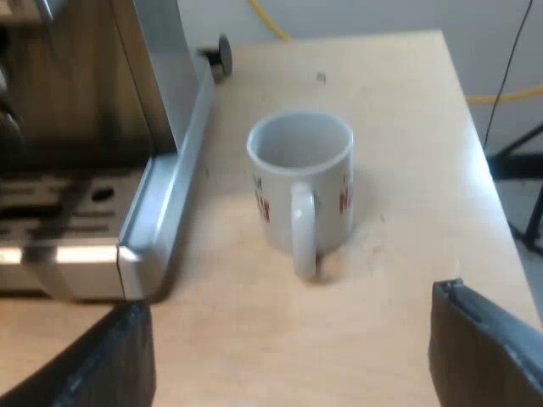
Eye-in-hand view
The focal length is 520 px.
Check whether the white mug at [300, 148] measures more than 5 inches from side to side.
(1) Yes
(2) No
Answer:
2
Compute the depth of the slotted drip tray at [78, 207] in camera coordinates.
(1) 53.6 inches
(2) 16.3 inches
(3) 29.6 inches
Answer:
2
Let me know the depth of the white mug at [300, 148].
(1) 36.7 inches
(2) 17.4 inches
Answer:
2
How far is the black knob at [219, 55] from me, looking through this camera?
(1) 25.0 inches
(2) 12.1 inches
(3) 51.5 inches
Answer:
1
